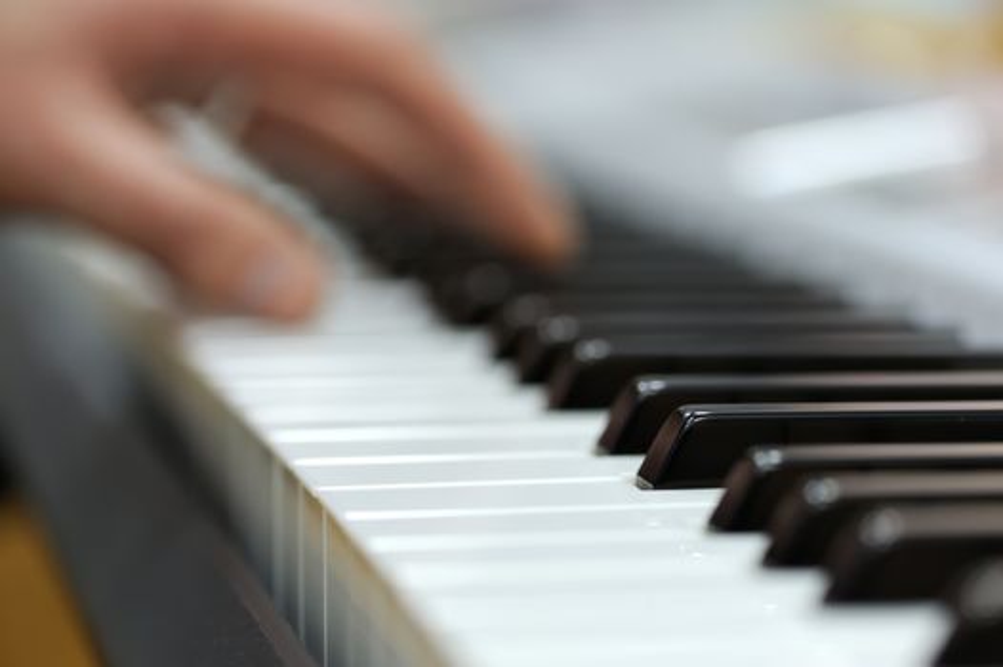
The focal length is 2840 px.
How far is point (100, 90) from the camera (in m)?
0.695
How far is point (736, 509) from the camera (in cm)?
43.1
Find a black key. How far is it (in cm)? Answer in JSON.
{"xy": [767, 343], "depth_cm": 55.3}
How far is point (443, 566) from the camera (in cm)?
41.2
